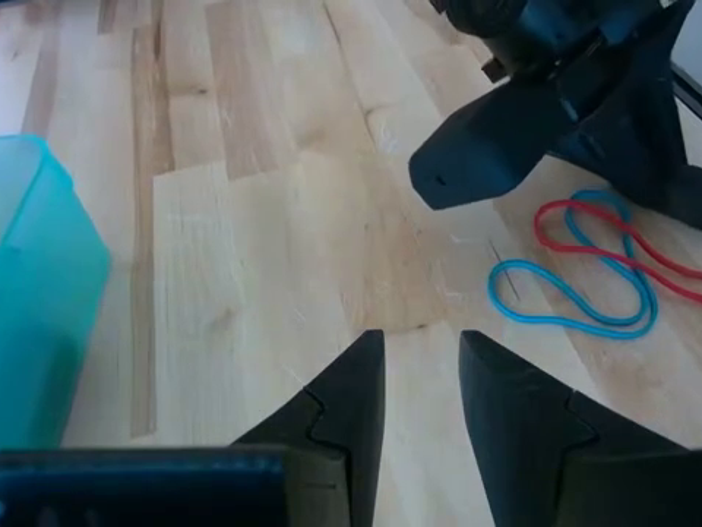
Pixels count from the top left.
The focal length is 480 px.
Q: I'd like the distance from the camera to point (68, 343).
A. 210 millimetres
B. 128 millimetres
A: A.
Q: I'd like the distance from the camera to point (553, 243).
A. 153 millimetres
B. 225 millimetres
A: B.
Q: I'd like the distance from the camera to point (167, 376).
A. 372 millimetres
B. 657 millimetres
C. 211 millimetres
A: C.
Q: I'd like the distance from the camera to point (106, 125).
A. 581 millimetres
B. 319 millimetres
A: B.
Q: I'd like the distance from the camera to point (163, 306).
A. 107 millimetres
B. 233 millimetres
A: B.
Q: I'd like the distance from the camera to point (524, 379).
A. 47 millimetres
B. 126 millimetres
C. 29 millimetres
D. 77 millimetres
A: D.
